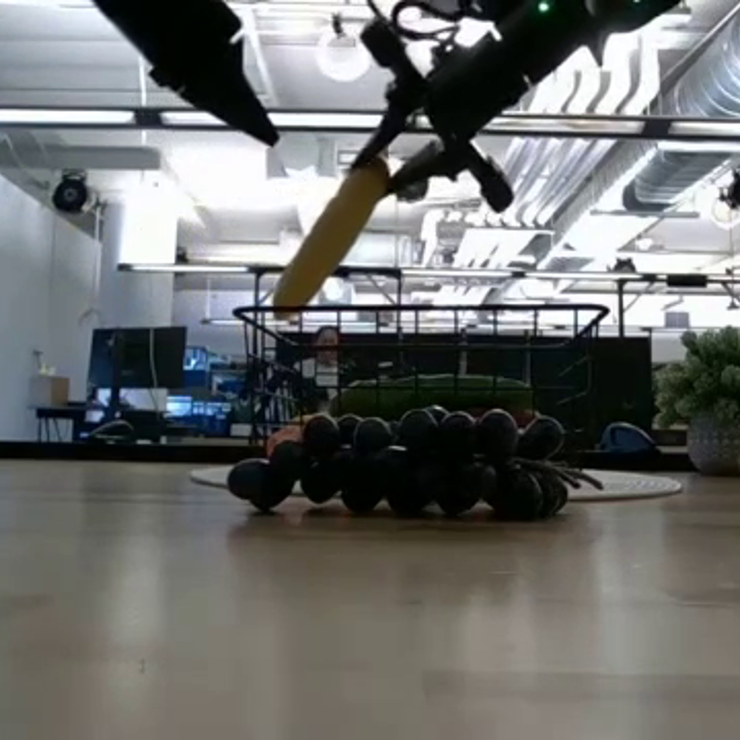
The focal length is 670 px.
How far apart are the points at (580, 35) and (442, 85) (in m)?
0.105
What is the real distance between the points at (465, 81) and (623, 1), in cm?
12.3
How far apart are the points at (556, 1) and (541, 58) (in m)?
0.039
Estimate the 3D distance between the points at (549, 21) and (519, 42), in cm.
2.5
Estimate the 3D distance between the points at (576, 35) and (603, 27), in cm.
1.9
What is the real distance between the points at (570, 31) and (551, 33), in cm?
1.3
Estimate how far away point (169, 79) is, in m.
0.421
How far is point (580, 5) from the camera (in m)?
0.489
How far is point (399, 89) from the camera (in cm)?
52.9
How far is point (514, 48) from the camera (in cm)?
50.1
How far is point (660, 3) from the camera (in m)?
0.502
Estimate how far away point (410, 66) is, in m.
0.533
